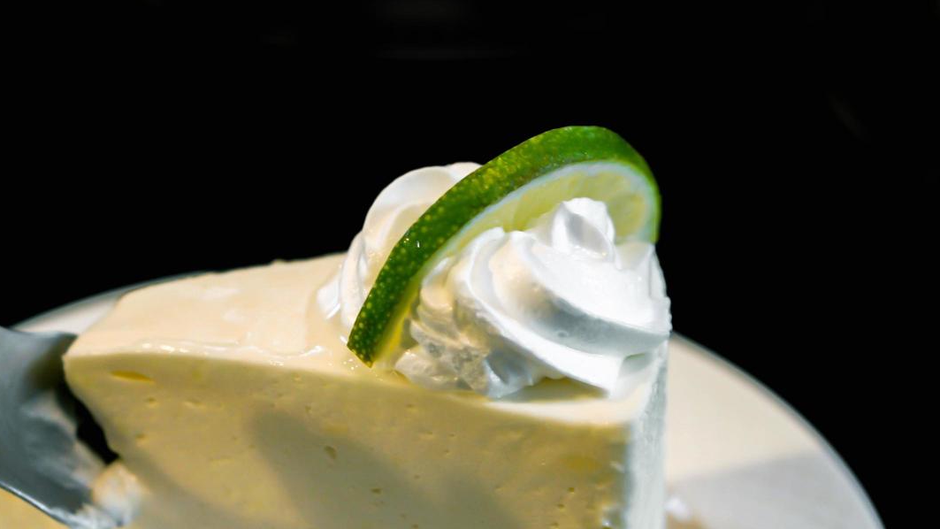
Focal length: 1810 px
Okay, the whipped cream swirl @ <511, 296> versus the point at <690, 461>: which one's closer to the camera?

The whipped cream swirl @ <511, 296>.

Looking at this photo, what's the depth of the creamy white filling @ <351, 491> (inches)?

10.6 inches.

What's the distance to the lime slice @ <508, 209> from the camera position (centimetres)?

25.5 centimetres.

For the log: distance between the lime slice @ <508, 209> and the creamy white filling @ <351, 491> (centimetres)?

4.9 centimetres.

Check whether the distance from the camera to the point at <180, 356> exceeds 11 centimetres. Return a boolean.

True

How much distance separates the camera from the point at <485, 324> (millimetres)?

244 millimetres.

